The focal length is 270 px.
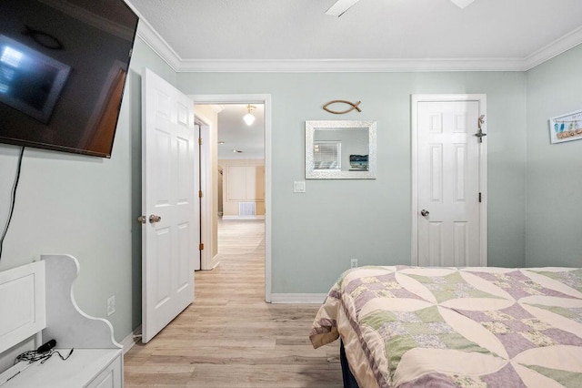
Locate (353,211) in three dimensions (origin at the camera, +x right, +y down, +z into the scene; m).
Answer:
(0.65, 0.18, 2.85)

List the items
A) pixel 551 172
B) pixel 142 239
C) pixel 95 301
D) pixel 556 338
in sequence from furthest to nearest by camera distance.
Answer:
pixel 551 172 > pixel 142 239 > pixel 95 301 > pixel 556 338

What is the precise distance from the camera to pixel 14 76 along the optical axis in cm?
103

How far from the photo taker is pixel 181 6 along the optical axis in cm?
196

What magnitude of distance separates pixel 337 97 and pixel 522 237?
2.40 meters

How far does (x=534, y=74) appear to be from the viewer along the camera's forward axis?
2.74 m

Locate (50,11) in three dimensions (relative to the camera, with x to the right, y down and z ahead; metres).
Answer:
(-0.99, -0.75, 1.13)

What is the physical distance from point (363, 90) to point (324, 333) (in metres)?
2.32

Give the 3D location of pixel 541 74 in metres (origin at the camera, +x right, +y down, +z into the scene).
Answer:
(2.43, -1.16, 2.66)

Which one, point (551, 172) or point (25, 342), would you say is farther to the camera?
point (551, 172)

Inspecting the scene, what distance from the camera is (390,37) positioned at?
236 centimetres

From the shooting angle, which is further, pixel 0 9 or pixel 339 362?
pixel 339 362

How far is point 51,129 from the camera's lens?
1.27 metres

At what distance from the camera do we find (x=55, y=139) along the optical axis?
1306 millimetres

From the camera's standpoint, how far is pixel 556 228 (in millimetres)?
2525

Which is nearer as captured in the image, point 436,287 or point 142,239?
point 436,287

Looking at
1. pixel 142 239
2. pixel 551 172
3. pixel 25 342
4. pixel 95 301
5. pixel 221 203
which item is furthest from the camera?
pixel 221 203

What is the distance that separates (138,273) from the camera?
222cm

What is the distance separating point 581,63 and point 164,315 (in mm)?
4081

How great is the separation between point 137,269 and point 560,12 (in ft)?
12.4

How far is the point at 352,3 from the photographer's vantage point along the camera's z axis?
1585 mm

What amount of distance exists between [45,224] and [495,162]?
3.66 metres

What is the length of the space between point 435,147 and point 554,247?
1.40m
